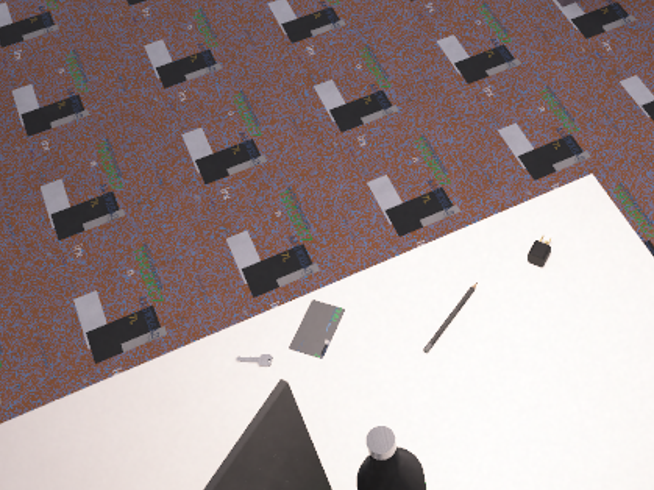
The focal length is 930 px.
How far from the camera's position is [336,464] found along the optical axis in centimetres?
126.4

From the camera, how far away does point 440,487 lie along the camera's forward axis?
1.223 metres

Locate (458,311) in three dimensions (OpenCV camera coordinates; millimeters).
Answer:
(191, 97, 1356)

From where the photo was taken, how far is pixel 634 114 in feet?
7.845

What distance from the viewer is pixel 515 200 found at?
2.293m

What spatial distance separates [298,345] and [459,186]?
108.1 cm

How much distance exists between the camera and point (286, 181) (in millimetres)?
2427

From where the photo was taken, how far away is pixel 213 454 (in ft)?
4.262

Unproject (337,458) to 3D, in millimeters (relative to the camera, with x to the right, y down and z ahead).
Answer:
(16, 285, 1268)

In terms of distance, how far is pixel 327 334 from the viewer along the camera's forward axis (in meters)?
1.374

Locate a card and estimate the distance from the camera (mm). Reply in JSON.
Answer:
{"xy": [317, 328], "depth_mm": 1382}

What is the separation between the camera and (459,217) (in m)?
2.289
